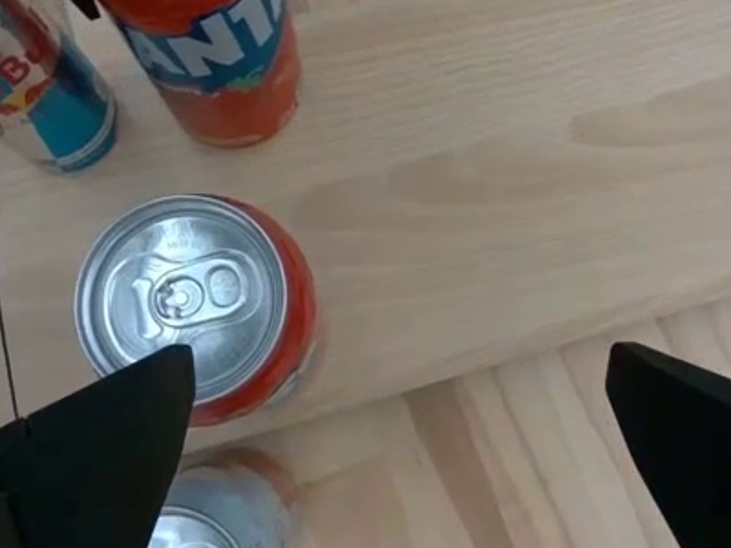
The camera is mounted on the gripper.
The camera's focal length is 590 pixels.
Q: distance camera the red can at (192, 304)
A: 0.150 m.
Q: Report the depth value at the orange Fanta can at (201, 22).
A: 0.190 m.
Q: depth from camera for the shelf at (540, 168)
A: 0.292 m.
Q: Find the distance between point (366, 59) and the camera.
A: 0.301 m.
Q: When you look at this picture and think about how far things are from the camera, which would you say is nearer, point (691, 446) or point (693, 61)?
A: Point (691, 446).
Q: Looking at this photo, what's the depth of point (404, 302)?
A: 0.276 m.
Q: Please report the distance between the lens and point (357, 492).
A: 0.301 m.
